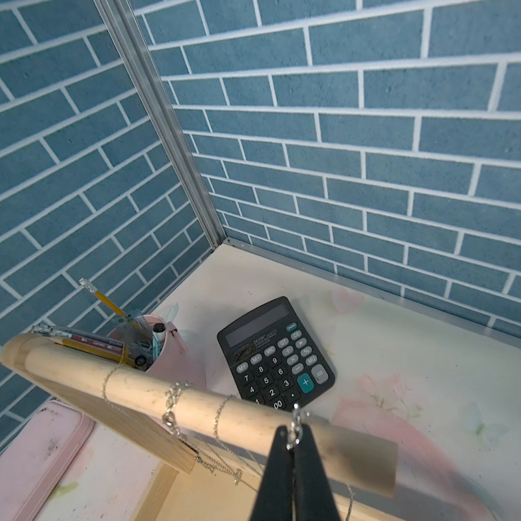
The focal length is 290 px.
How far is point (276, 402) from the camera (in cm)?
37.3
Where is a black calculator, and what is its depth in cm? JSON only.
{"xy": [280, 370], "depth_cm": 39.7}
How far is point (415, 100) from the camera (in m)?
0.29
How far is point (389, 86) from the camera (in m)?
0.30
